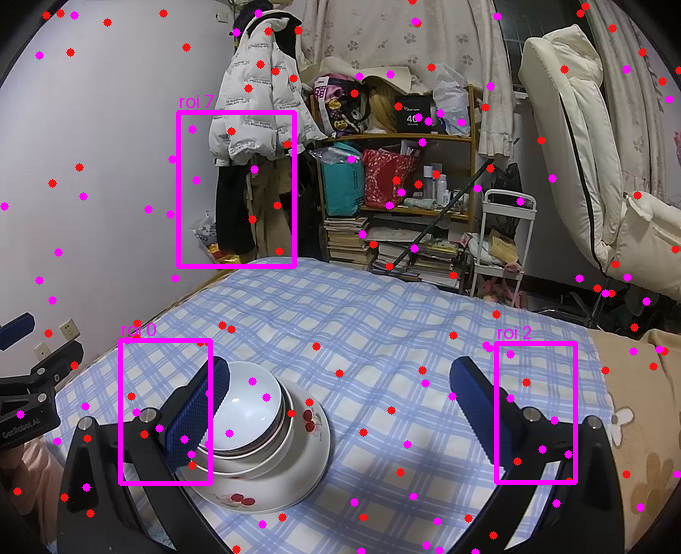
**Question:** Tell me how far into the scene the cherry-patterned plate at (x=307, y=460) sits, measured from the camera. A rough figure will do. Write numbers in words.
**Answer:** two hundred forty-one millimetres

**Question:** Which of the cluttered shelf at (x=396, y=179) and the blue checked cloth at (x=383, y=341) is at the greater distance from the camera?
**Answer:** the cluttered shelf

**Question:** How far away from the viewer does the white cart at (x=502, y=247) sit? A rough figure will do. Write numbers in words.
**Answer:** seven hundred ninety-five millimetres

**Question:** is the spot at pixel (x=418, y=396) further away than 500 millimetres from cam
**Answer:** nope

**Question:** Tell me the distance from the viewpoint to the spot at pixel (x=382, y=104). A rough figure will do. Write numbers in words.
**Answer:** eight hundred ninety-six millimetres

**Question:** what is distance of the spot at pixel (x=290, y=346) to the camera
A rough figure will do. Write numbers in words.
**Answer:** four hundred six millimetres

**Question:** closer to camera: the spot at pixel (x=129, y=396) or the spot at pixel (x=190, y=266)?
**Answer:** the spot at pixel (x=129, y=396)

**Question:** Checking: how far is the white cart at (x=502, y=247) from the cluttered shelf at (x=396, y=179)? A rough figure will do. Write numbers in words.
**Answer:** five hundred three millimetres

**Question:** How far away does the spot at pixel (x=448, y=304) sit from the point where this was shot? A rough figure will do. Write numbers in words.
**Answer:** four hundred seventy-three millimetres

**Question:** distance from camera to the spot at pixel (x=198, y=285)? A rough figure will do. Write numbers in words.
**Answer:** one thousand three hundred twenty-one millimetres

